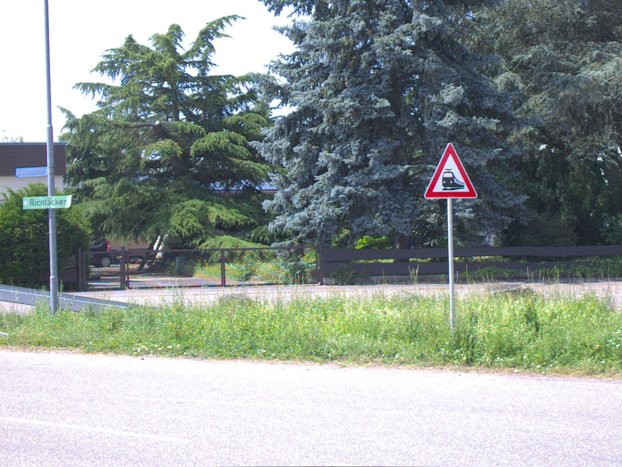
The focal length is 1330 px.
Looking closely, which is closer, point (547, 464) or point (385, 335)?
point (547, 464)

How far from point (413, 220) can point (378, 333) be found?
1716cm

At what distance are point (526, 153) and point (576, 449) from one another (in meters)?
27.2

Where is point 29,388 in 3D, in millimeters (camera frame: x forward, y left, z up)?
(14661, 3092, -1686)

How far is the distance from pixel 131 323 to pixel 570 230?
754 inches

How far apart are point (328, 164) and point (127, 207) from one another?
24.9 metres

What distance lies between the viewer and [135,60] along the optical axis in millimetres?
60602

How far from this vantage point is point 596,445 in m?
10.1

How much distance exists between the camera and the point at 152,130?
2201 inches

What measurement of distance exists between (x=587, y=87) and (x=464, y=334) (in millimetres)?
22472

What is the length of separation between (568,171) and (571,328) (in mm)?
24353

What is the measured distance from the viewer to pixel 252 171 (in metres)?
58.4

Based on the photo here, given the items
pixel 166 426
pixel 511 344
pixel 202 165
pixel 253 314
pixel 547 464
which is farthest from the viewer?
pixel 202 165

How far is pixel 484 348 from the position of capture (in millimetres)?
16691

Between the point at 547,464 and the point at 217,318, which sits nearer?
the point at 547,464

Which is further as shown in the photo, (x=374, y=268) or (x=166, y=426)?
(x=374, y=268)

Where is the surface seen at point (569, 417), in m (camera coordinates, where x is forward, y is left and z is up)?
(11.92, -2.32, -1.64)

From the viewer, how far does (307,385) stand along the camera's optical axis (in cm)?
1465

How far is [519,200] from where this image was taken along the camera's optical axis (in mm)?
35739

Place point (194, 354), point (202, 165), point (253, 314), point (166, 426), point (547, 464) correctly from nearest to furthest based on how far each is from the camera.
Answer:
point (547, 464) < point (166, 426) < point (194, 354) < point (253, 314) < point (202, 165)

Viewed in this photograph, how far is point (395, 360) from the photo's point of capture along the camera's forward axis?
17058mm

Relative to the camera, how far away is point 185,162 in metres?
59.6

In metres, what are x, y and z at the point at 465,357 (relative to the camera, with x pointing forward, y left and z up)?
(16.68, -1.94, -1.53)
